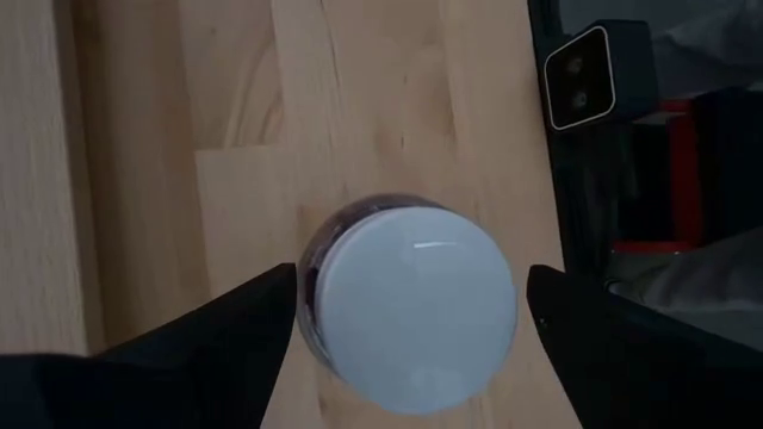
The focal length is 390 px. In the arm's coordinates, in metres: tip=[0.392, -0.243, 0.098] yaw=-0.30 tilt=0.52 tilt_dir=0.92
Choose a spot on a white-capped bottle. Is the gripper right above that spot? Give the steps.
White-capped bottle: at (409, 312)
Going straight down, the gripper lands at: (419, 285)
Offset right in the image ≈ -0.008 m
Offset up in the image ≈ -0.006 m
Image right, in the arm's axes = (cos(yaw), sin(yaw)) = (cos(-0.30), sin(-0.30)) = (0.955, -0.296)
Image up, in the arm's axes = (-sin(yaw), cos(yaw)) = (0.296, 0.955)
Move = offset right × image right + offset up × image up = -0.008 × (0.955, -0.296) + (-0.006) × (0.296, 0.955) = (-0.009, -0.003) m
New position = tip + move = (0.392, -0.243) + (-0.009, -0.003) = (0.383, -0.246) m
Distance to move = √((-0.009)² + (-0.003)²) = 0.009 m
Lined up (within 0.02 m)? 0.009 < 0.02, so yes
